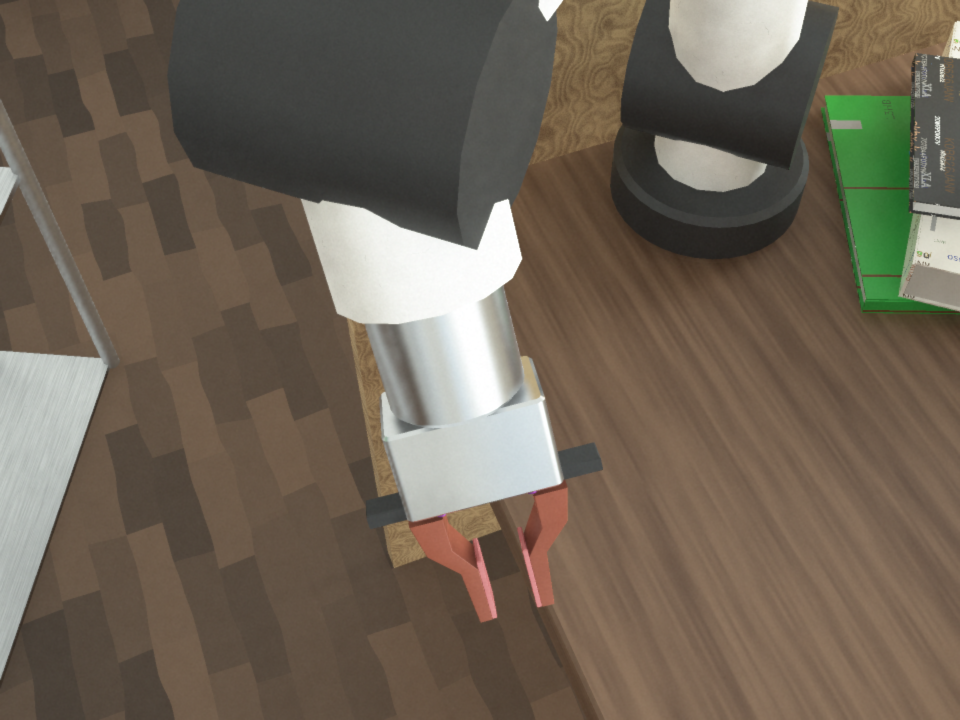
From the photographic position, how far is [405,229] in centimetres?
36.1

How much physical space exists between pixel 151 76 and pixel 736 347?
4.135ft

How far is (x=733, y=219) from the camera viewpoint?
65.4cm

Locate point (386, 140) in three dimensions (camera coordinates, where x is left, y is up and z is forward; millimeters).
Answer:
(26, 62, 331)

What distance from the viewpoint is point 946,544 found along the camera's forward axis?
1.887ft

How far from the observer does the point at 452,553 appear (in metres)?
0.443

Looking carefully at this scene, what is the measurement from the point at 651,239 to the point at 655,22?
0.428 feet

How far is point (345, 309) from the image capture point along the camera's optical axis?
0.387m

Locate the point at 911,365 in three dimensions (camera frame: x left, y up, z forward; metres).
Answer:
(-0.234, -0.003, 0.637)

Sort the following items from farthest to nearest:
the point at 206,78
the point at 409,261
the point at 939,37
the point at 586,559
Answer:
the point at 939,37
the point at 586,559
the point at 409,261
the point at 206,78

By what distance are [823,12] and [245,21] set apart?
0.364 meters

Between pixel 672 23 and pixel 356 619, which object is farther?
pixel 356 619

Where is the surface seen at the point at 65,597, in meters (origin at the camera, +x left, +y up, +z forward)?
(0.428, -0.245, 1.214)

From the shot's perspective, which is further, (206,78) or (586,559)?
(586,559)

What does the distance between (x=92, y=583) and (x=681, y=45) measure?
899 millimetres

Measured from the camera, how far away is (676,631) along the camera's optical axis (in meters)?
0.551

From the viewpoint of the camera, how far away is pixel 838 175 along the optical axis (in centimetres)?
71.7

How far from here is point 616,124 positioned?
821mm

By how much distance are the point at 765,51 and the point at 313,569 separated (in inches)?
32.15

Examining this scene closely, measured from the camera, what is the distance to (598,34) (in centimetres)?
74.9

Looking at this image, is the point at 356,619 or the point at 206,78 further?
the point at 356,619

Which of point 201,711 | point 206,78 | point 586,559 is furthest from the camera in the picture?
point 201,711

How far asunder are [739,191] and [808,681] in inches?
10.79
